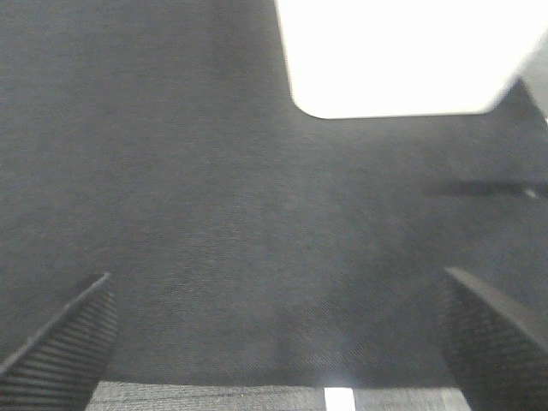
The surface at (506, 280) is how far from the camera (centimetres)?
31.3

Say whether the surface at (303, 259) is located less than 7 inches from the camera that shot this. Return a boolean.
False

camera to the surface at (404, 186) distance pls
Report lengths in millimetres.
354

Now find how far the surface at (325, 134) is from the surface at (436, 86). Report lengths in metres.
0.101

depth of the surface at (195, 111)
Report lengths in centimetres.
39.6

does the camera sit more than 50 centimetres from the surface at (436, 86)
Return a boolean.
False

